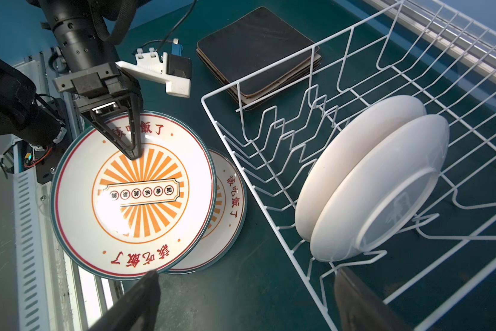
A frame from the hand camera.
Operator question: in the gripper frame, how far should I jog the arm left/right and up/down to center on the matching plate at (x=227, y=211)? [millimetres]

left by 26 millimetres, down by 120 millimetres

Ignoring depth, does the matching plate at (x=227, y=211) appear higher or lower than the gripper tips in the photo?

higher

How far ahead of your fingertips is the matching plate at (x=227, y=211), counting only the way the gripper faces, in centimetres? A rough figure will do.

about 21 centimetres

